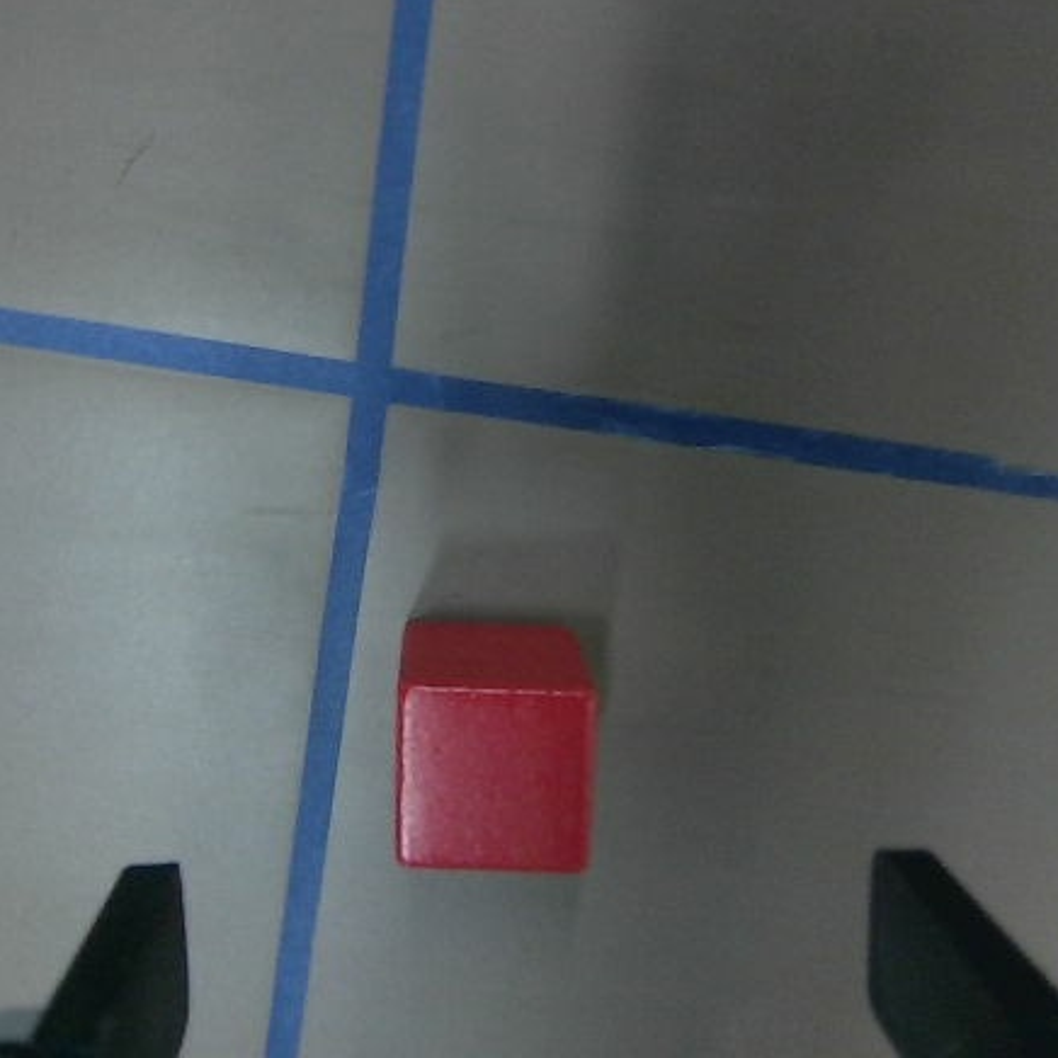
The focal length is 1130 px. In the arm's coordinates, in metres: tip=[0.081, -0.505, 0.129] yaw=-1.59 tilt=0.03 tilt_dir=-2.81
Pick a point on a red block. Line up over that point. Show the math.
Red block: at (498, 700)
Spot straight below the gripper: (474, 611)
Error right in the image ≈ 0.004 m
Error up in the image ≈ -0.009 m
Image right, in the arm's axes = (cos(yaw), sin(yaw)) = (cos(-1.59), sin(-1.59)) = (-0.019, -1.000)
Image up, in the arm's axes = (-sin(yaw), cos(yaw)) = (1.000, -0.019)
Move = error right · image right + error up · image up = 0.004 · (-0.019, -1.000) + (-0.009) · (1.000, -0.019) = (-0.009, -0.004) m
Target = tip + move = (0.081, -0.505) + (-0.009, -0.004) = (0.072, -0.509) m
Length of the move = √((-0.009)² + (-0.004)²) = 0.010 m
Already lined up (within 0.02 m)? 0.010 < 0.02, so yes
